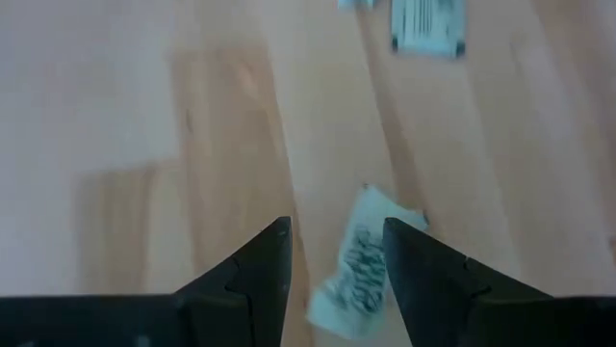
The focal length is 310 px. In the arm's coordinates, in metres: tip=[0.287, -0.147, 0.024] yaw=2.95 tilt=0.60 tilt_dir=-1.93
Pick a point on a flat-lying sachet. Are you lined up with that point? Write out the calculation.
Flat-lying sachet: pixel (361, 276)
Spot straight below the gripper: (330, 233)
Gap right in the picture ≈ 0.011 m
Gap up in the picture ≈ -0.016 m
Picture right, in the arm's axes = (cos(yaw), sin(yaw)) = (cos(2.95), sin(2.95)) = (-0.982, 0.190)
Picture up, in the arm's axes = (-sin(yaw), cos(yaw)) = (-0.190, -0.982)
Move = gap right · picture right + gap up · picture up = 0.011 · (-0.982, 0.190) + (-0.016) · (-0.190, -0.982) = (-0.008, 0.018) m
New position = tip + move = (0.287, -0.147) + (-0.008, 0.018) = (0.279, -0.129) m
Length of the move = √((-0.008)² + 0.018²) = 0.01970 m
Lined up (within 0.02 m)? 0.01970 < 0.02, so yes
